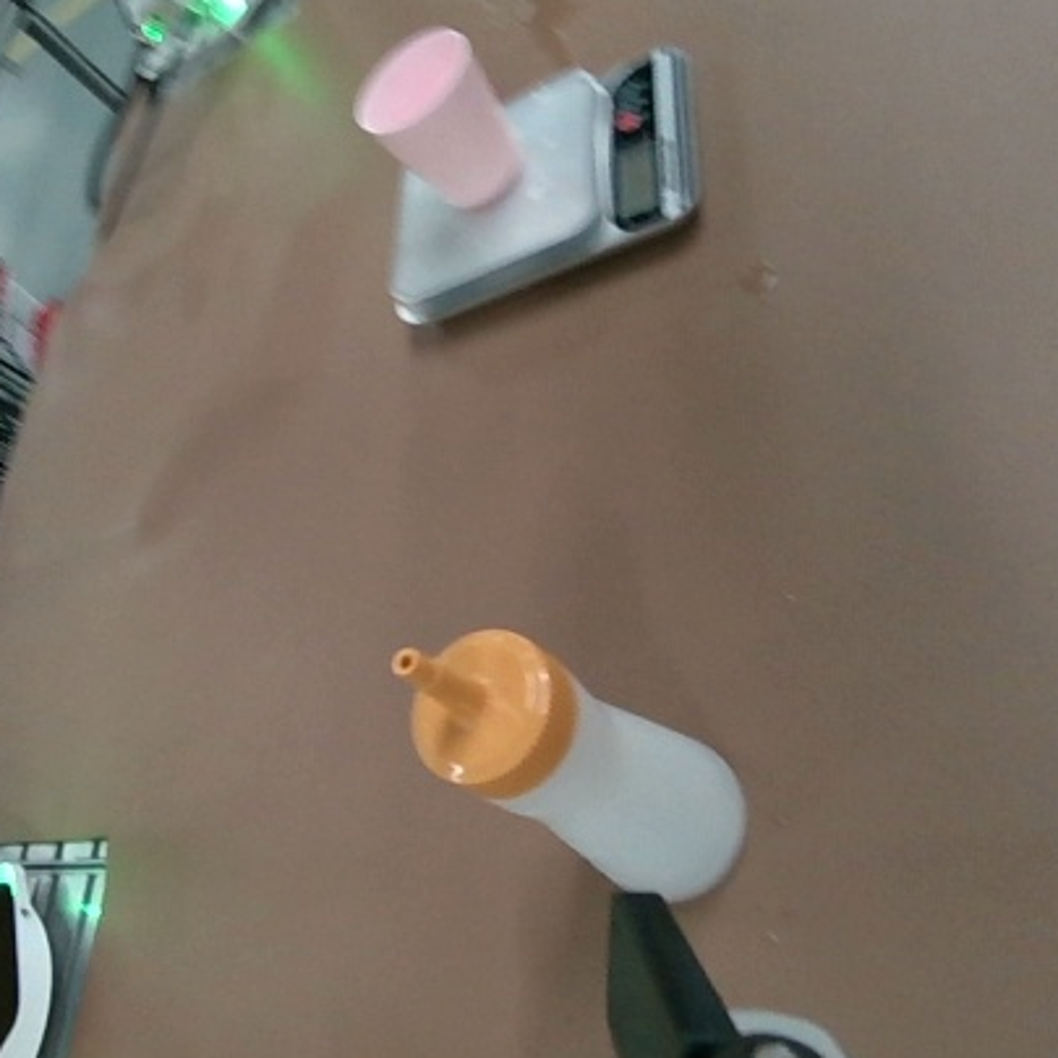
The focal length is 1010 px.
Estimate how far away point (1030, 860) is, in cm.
35.3
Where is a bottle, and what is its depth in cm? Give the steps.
Location: (596, 766)
Edge pixels: (530, 819), (601, 700)
Apparent size = sqrt((601 - 530)^2 + (819 - 700)^2) = 139 px
Real size ≈ 4.6 cm
Distance from the camera = focal length * real size / apparent size = 1010 * 4.6 / 139 = 33.4 cm
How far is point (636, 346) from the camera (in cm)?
56.5
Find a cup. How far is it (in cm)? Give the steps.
Location: (448, 116)
Edge pixels: (384, 57), (519, 176)
Apparent size = sqrt((519 - 384)^2 + (176 - 57)^2) = 180 px
Real size ≈ 11.0 cm
Distance from the camera = focal length * real size / apparent size = 1010 * 11.0 / 180 = 61.7 cm
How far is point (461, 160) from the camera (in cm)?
60.2
